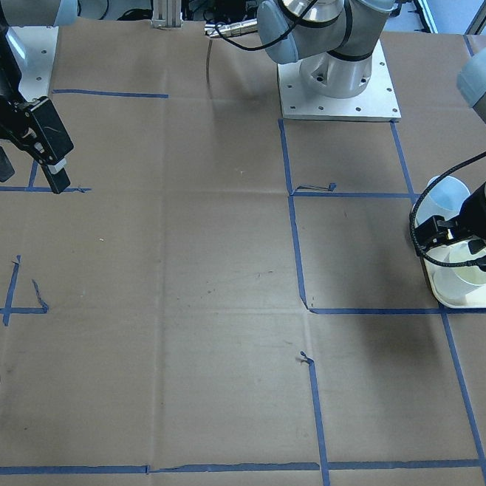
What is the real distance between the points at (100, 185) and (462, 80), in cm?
62.6
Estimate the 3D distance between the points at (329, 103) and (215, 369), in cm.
61.9
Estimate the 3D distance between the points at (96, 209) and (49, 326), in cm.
23.1
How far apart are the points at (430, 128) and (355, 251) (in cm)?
36.4
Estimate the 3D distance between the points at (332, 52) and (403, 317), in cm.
53.7
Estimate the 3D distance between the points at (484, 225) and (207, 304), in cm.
42.7
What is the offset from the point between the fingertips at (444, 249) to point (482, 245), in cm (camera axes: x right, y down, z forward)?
4.8, -0.7, -2.5
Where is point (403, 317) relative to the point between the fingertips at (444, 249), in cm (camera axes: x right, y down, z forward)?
-5.1, 11.7, 3.8
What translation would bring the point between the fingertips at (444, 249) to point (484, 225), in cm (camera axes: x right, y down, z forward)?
-1.2, -3.6, -14.0
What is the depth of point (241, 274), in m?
0.90
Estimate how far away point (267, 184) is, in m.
0.99
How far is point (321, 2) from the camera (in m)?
0.85
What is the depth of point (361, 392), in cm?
80.3
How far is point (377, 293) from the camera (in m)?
0.89
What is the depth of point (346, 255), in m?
0.92
